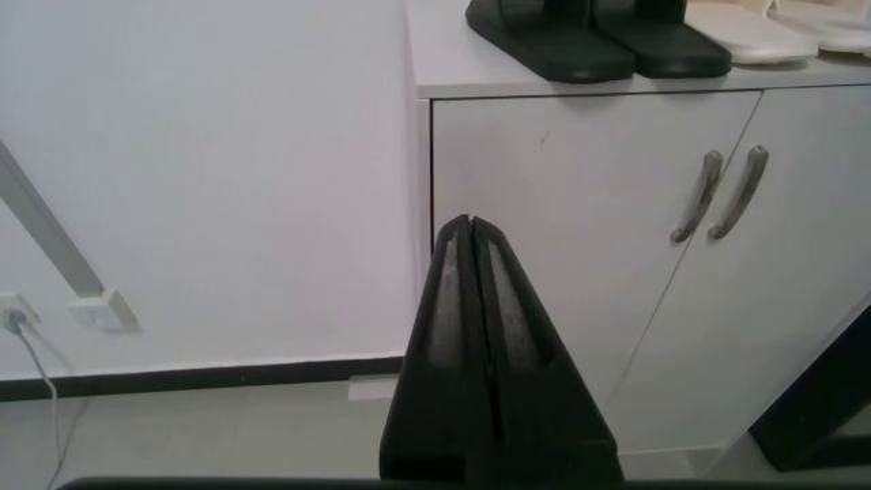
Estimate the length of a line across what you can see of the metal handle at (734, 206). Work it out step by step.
Actual size ~ 8.9 cm
Edges: (717, 239), (764, 148)
Size in the image = sqrt((764 - 717)**2 + (239 - 148)**2) = 102 px
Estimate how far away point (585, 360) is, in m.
0.532
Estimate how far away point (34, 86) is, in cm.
54.0
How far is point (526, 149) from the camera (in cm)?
33.8
